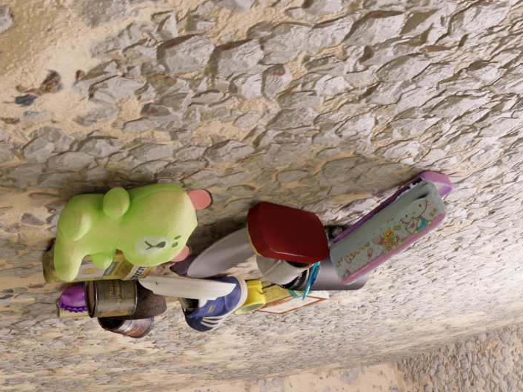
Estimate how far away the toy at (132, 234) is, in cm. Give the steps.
Opposite edges: (56, 231), (211, 203)
Physical span across the line of sight ≈ 20.9 cm
Apparent span = √((211 − 56)² + (231 − 203)²) = 158 px
Focal length ≈ 670 px
Distance = focal length × physical span / apparent span = 670 × 20.9 / 158 = 88.6 cm
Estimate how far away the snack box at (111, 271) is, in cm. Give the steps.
Opposite edges: (43, 273), (153, 267)
Physical span across the line of sight ≈ 17.7 cm
Apparent span = √((153 − 43)² + (273 − 267)²) = 110 px
Distance = focal length × physical span / apparent span = 670 × 17.7 / 110 = 107.8 cm
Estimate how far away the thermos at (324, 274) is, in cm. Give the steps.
Opposite edges: (282, 284), (364, 284)
Physical span across the line of sight ≈ 15.7 cm
Apparent span = 364 − 282 = 82 px
Distance = focal length × physical span / apparent span = 670 × 15.7 / 82 = 128.3 cm
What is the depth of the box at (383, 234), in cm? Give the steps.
Opposite edges: (335, 270), (451, 183)
Physical span across the line of sight ≈ 23.1 cm
Apparent span = √((451 − 335)² + (270 − 183)²) = 145 px
Distance = focal length × physical span / apparent span = 670 × 23.1 / 145 = 106.7 cm
